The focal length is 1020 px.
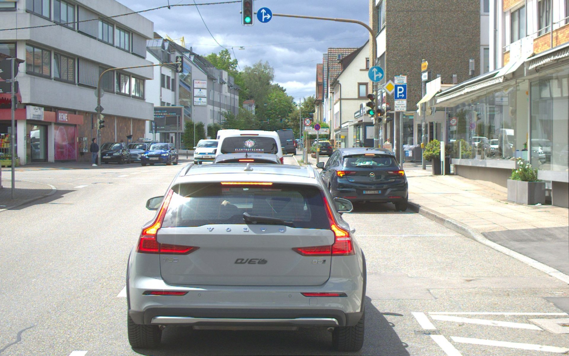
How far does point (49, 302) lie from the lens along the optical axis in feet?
34.5

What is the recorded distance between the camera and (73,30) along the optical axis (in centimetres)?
6499

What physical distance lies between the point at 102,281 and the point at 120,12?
66607 millimetres

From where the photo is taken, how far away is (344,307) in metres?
7.21

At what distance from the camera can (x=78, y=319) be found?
31.2 ft

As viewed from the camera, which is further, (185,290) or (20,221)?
(20,221)

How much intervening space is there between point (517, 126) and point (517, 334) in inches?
802

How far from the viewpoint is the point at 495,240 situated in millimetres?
17031

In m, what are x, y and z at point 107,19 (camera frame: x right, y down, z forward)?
(-12.93, -11.38, 75.09)

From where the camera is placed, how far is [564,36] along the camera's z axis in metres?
30.6

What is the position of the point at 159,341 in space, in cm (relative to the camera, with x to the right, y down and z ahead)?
(-95, 128, 784)

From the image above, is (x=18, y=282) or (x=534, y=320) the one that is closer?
(x=534, y=320)

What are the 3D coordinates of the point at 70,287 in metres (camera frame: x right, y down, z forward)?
(-2.44, 1.29, 11.72)

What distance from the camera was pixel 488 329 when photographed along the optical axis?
9.28m

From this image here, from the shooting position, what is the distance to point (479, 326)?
945cm

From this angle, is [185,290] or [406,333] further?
[406,333]

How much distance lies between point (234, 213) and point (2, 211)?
630 inches

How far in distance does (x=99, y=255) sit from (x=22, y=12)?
155 feet

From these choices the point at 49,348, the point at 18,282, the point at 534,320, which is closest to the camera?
the point at 49,348

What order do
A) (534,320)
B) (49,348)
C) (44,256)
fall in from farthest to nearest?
(44,256) > (534,320) > (49,348)

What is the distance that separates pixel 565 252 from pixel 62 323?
27.7 ft

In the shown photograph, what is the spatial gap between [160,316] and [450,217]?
14.0 metres

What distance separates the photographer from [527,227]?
17.9 m
